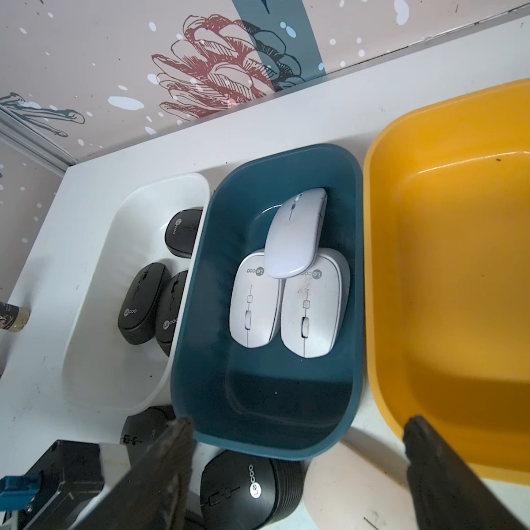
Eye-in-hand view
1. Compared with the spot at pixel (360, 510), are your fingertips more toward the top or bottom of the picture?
top
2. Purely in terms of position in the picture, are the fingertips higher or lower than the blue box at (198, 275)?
lower
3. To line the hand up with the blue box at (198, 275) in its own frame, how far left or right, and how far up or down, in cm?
10.2 centimetres to the left, 5.4 centimetres down
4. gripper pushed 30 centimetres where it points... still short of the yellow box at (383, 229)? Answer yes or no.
no
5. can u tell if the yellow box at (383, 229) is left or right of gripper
right
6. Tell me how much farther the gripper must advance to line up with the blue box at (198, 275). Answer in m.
0.193 metres
